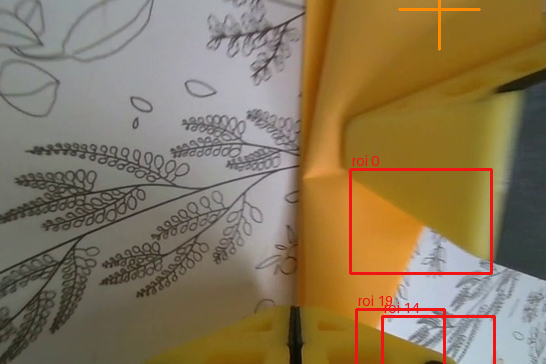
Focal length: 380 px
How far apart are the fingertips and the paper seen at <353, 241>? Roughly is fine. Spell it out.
Three centimetres.

